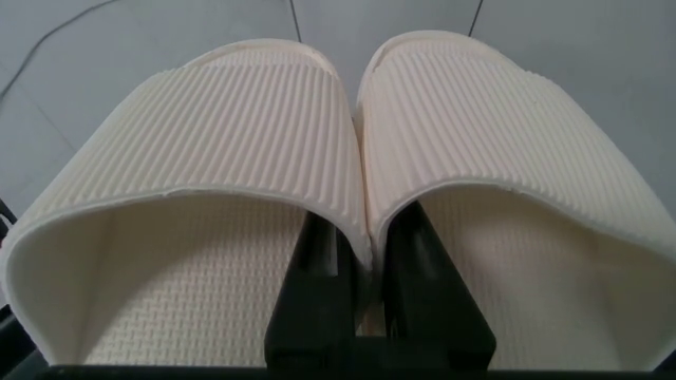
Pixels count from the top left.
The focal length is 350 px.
Compute the depth difference, the surface at <539, 62> minus the surface at <277, 49>.
The front-to-back separation from the surface at <277, 49> back to the surface at <539, 62> is 135 millimeters.

distance from the surface at <428, 75> to the surface at <404, 75>?
The surface at <428, 75> and the surface at <404, 75> are 9 millimeters apart.

distance camera the surface at <455, 21>
From the lens, the surface at <455, 21> is about 330 millimeters away.

Give the depth of the surface at <521, 43> relative to the camera.
The estimated depth of the surface at <521, 43> from the camera is 301 millimeters.

distance from camera to the surface at <428, 75>?
From the viewpoint of this photo, the surface at <428, 75> is 129 millimeters away.

